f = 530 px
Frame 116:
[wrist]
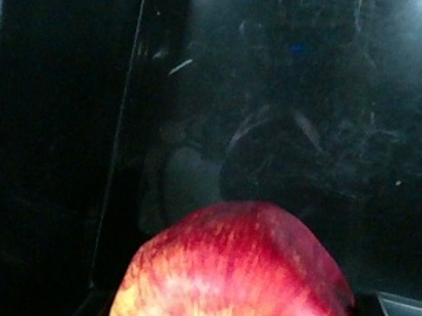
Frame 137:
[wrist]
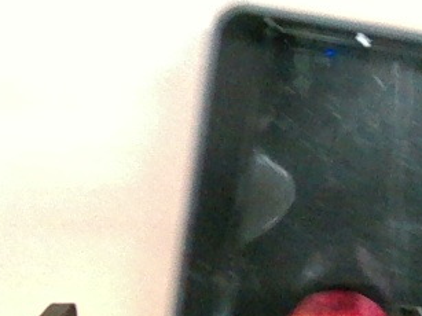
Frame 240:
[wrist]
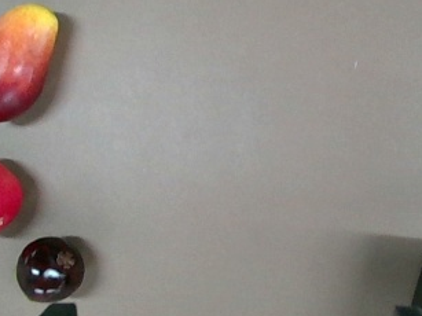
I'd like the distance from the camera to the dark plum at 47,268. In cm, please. 50.6
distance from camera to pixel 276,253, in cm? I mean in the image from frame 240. 51.7
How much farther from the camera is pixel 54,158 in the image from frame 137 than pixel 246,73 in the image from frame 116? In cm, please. 14.6
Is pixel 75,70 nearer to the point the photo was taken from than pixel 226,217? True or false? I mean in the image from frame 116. false
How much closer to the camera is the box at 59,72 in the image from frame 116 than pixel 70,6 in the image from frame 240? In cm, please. 37.0
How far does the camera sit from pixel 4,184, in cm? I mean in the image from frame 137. 39.5
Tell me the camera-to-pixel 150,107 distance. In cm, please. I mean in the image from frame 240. 53.9
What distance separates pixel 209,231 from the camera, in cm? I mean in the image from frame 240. 52.9
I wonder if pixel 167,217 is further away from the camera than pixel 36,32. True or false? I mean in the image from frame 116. true
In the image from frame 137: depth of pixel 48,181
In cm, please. 38.5
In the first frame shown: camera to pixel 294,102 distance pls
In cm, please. 23.3
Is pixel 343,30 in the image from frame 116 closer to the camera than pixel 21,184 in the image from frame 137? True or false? true
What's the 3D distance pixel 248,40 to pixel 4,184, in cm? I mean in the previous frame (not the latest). 21.6
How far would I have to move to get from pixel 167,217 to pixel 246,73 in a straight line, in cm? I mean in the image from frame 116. 7.7
